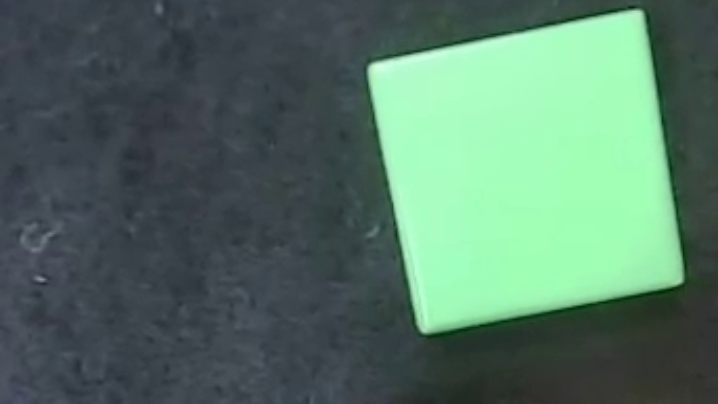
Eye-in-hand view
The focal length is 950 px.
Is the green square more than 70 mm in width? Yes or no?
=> No
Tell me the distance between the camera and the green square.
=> About 120 mm
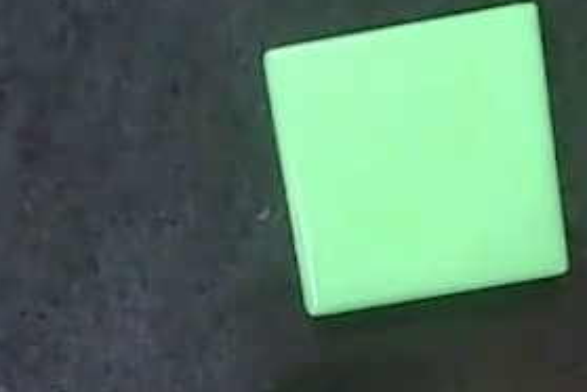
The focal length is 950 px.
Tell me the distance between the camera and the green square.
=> About 123 mm
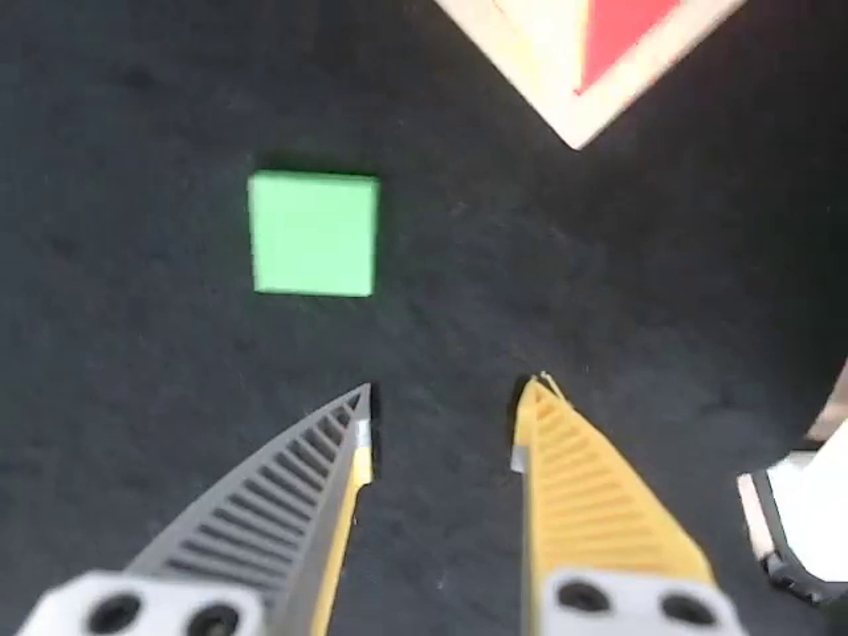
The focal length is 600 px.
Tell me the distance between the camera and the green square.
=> About 175 mm
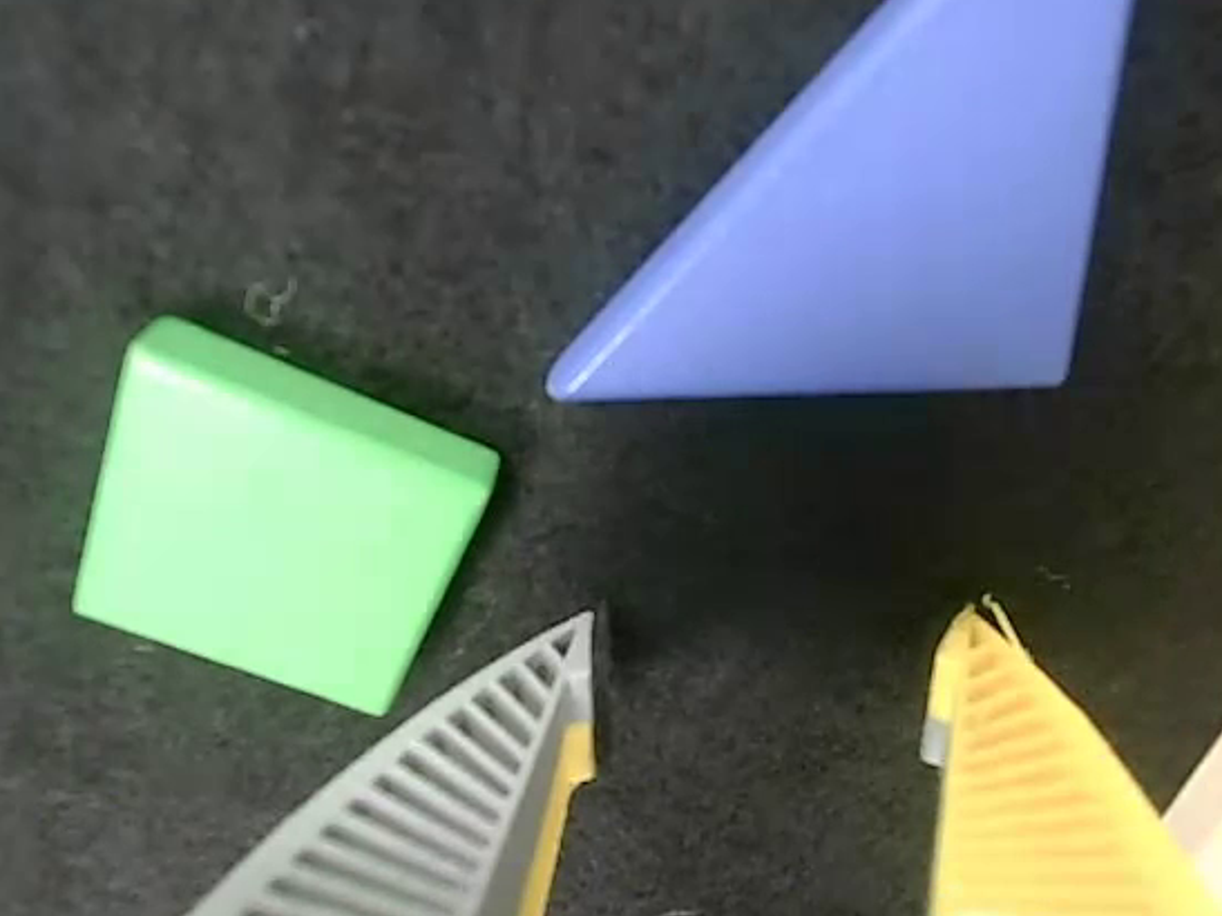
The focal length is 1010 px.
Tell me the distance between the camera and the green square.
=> About 102 mm
